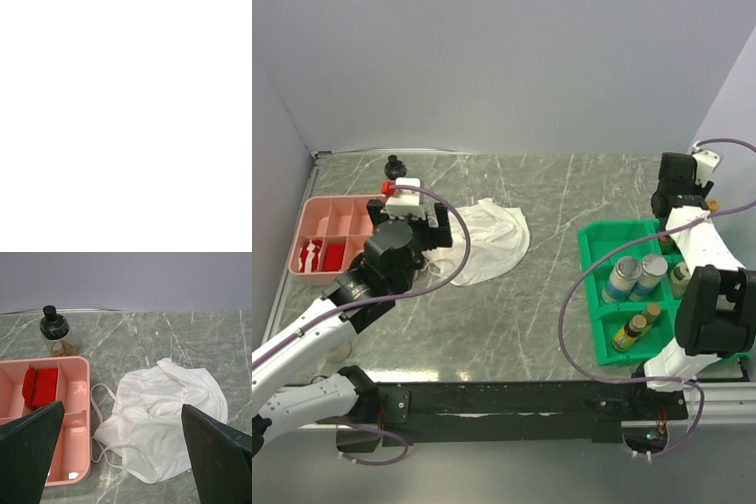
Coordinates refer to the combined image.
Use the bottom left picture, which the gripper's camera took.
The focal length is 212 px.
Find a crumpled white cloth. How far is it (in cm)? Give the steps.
Position in the image: (166, 414)
Edges: (136, 370), (177, 475)
Apparent size = √((177 − 136)² + (475 − 370)²) = 113 px
True size ≈ 23.7 cm
Distance = focal length × true size ÷ apparent size = 212 × 23.7 ÷ 113 = 44.5 cm
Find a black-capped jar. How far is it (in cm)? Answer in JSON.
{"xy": [55, 330], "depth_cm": 43.0}
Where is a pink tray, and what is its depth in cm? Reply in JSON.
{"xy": [76, 414], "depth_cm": 38.1}
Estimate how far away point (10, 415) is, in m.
0.433
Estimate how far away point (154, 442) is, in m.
0.402
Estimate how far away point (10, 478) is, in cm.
8.5
